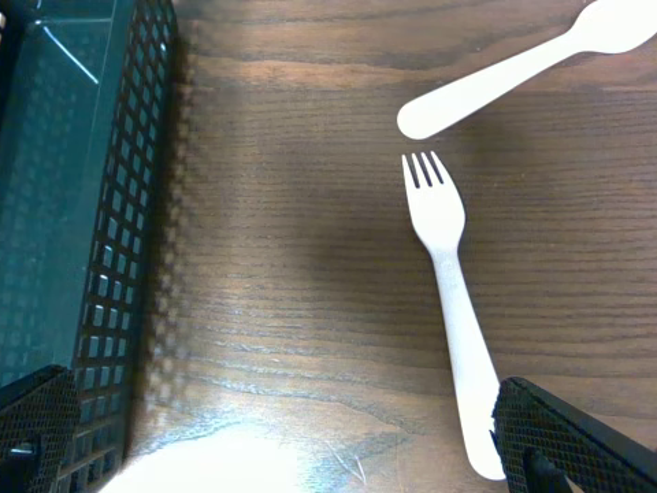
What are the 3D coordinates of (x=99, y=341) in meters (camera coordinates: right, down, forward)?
(-0.093, 0.039, 0.171)

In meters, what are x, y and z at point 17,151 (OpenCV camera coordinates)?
(-0.182, -0.056, 0.240)

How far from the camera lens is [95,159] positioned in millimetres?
155

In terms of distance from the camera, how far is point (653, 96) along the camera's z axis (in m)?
0.25

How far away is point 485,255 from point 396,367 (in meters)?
0.07

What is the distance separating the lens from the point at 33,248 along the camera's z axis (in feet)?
0.75

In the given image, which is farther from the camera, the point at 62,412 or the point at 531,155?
the point at 531,155

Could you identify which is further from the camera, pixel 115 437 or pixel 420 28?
pixel 420 28

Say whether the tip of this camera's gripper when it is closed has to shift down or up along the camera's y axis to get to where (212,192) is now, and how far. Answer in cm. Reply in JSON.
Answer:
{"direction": "up", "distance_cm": 6.4}

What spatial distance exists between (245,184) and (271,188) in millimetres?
15

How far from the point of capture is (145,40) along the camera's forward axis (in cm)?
20.2

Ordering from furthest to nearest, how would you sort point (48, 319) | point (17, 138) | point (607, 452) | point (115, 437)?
point (17, 138) > point (48, 319) > point (115, 437) > point (607, 452)

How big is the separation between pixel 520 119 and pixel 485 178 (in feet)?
0.13

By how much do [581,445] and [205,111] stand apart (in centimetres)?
23.4

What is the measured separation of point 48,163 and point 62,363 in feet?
0.50

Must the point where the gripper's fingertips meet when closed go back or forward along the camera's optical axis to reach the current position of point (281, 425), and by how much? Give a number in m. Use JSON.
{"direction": "forward", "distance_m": 0.116}

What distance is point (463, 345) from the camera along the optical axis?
217mm

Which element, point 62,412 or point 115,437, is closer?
point 62,412

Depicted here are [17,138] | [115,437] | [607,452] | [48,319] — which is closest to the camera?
[607,452]

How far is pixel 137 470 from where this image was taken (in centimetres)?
20.4

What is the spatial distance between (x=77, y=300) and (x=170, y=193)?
0.11 metres

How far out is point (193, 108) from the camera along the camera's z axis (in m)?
0.25

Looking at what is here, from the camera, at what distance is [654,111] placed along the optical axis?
24.8 centimetres

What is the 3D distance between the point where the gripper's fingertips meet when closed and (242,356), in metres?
0.13

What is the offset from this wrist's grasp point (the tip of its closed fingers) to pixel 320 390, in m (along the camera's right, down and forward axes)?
(0.006, 0.035, 0.119)

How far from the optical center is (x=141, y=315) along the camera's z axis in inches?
8.59

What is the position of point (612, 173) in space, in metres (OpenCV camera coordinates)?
(0.143, -0.037, 0.240)
